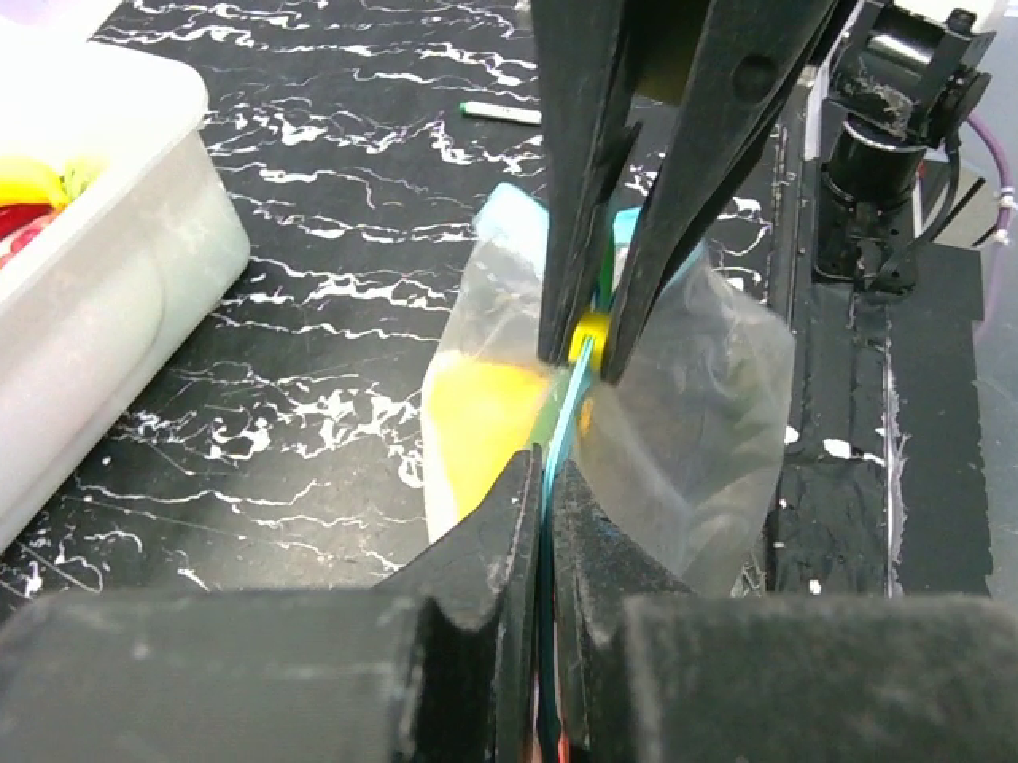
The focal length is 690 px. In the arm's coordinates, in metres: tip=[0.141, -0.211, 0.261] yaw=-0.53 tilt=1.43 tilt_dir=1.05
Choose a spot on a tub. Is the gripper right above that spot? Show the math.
Tub: pixel (69, 318)
Where the gripper would land: (572, 674)
Gap right in the picture ≈ -0.281 m
Gap up in the picture ≈ 0.170 m
Picture right, in the arm's axes = (cos(yaw), sin(yaw)) = (cos(-0.53), sin(-0.53)) = (0.863, -0.506)
Picture up, in the arm's axes = (-sin(yaw), cos(yaw)) = (0.506, 0.863)
Move = gap right · picture right + gap up · picture up = -0.281 · (0.863, -0.506) + 0.170 · (0.506, 0.863) = (-0.156, 0.289) m
Goal = tip + move = (0.141, -0.211) + (-0.156, 0.289) = (-0.015, 0.078) m
Length of the move = √((-0.156)² + 0.289²) = 0.328 m
Lined up (within 0.02 m)? 0.328 ≥ 0.02, so no
